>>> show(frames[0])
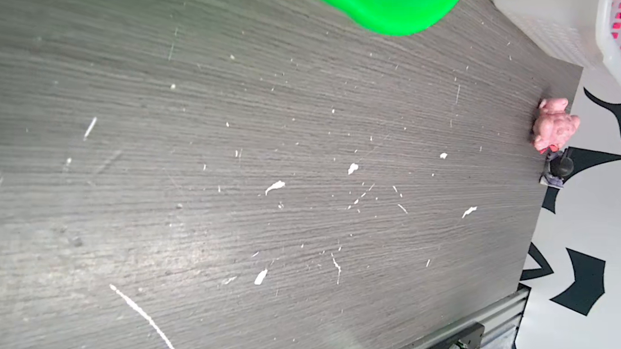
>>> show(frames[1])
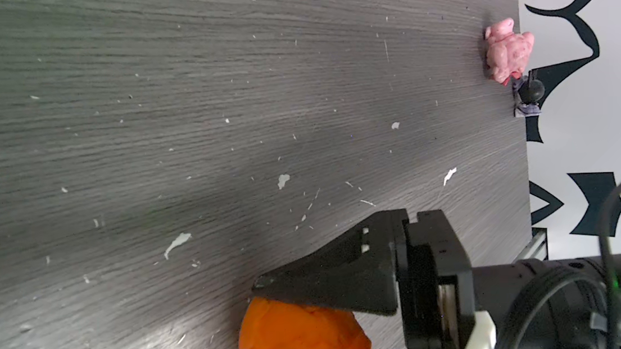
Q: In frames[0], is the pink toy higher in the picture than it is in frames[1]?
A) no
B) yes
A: A
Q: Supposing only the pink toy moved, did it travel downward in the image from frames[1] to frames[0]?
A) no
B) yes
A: B
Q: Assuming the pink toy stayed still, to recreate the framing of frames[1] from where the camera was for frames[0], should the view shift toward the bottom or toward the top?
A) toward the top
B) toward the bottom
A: B
